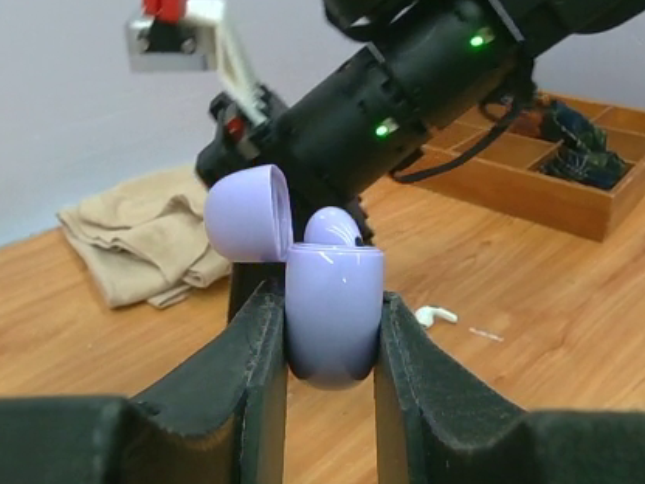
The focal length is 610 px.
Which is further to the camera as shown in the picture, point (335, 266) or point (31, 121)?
point (31, 121)

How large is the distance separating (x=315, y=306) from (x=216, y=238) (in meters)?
0.03

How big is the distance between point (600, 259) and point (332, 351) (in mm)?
481

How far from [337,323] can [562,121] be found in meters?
0.55

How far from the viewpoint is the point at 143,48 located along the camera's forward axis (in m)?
0.26

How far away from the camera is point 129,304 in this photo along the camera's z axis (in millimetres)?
503

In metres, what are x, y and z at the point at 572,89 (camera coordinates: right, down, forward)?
(0.343, -0.209, 0.812)

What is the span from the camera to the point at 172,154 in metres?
0.73

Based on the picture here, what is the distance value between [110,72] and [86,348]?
0.32 metres

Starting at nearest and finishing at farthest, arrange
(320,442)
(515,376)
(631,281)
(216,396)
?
(216,396) → (320,442) → (515,376) → (631,281)

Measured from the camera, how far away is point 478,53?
0.26 m

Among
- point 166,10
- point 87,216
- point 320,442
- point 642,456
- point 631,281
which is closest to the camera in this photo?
point 642,456

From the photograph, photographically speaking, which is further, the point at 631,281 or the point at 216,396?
the point at 631,281

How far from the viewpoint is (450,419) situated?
0.07 metres

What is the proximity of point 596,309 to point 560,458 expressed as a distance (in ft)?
1.59

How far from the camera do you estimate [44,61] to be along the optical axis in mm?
592

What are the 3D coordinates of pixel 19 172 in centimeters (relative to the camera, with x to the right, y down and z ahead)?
(-30.7, -7.0, 61.5)

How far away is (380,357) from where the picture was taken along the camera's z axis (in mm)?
121

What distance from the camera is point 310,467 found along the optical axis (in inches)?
14.03

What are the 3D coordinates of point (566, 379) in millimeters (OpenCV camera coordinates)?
(165, 93, 407)

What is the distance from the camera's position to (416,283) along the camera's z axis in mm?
513

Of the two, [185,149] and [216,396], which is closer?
[216,396]

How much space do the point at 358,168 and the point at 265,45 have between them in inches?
21.10
